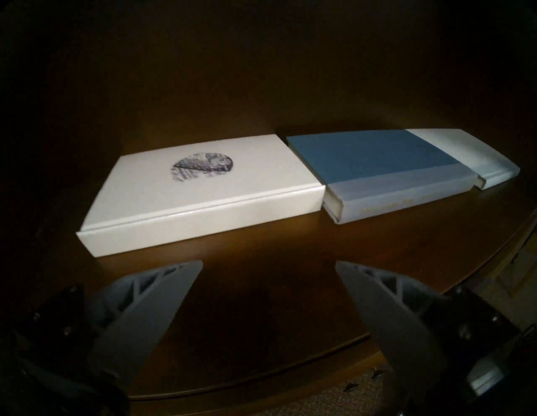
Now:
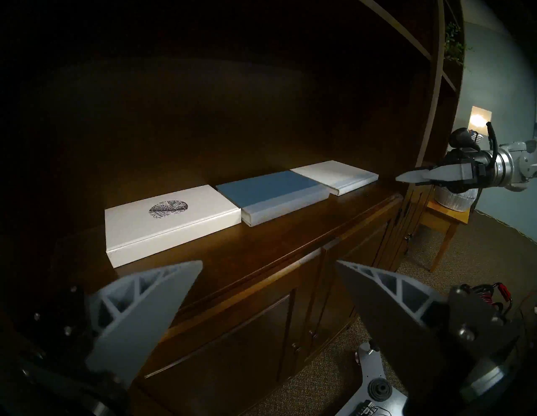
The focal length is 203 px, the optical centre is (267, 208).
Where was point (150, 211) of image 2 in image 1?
[173, 168]
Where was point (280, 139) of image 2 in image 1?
[401, 78]
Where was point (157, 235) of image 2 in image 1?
[161, 216]
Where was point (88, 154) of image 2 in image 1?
[93, 75]
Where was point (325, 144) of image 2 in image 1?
[457, 103]
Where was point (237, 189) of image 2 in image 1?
[320, 148]
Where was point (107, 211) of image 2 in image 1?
[121, 159]
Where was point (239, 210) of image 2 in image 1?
[322, 188]
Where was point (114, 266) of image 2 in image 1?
[95, 255]
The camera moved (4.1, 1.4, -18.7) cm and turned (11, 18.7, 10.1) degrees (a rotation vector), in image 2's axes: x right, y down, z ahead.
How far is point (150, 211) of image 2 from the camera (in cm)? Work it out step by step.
Same point in image 1: (173, 168)
Lens distortion: small
Corrected for the turn = (173, 168) rotated by (-11, -18.7, -10.1) degrees = (73, 230)
Disparity in x = 73 - 150 = -77 px
Pixels from centre = 73 - 267 = -194 px
Depth = (focal length * move right - pixels from centre * move ahead) / disparity = (203 * 4.1 - (-194) * (-18.7)) / (-77) = (832.3 - 3627.8) / (-77) = -2795.5 / (-77) = 36.3 cm
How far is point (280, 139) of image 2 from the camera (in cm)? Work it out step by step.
Same point in image 1: (401, 78)
Lens distortion: too large to triangulate
Estimated depth: about 59.4 cm
